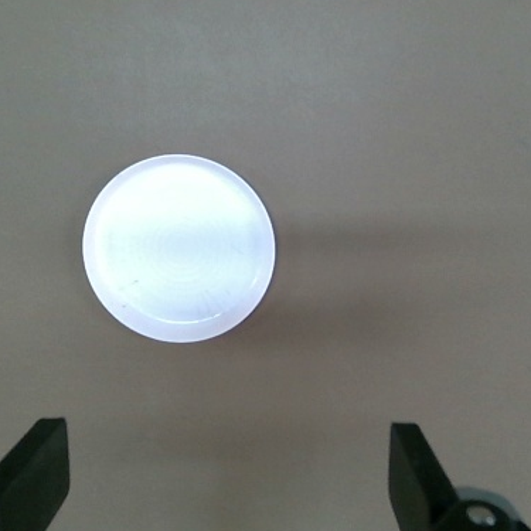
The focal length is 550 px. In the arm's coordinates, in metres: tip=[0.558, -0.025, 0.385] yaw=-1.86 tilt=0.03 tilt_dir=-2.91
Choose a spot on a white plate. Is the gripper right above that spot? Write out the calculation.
White plate: at (179, 241)
Where the gripper would land: (249, 241)
Error right in the picture: about -0.069 m
Error up in the picture: about 0.000 m
Picture right, in the arm's axes = (cos(yaw), sin(yaw)) = (cos(-1.86), sin(-1.86)) = (-0.285, -0.958)
Picture up, in the arm's axes = (-sin(yaw), cos(yaw)) = (0.958, -0.285)
Move = error right * picture right + error up * picture up = -0.069 * (-0.285, -0.958) + 0.000 * (0.958, -0.285) = (0.020, 0.066) m
Target = tip + move = (0.558, -0.025) + (0.020, 0.066) = (0.578, 0.041) m
Distance to move = sqrt(0.020^2 + 0.066^2) = 0.069 m
Lined up (within 0.02 m)? 0.069 >= 0.02, so no
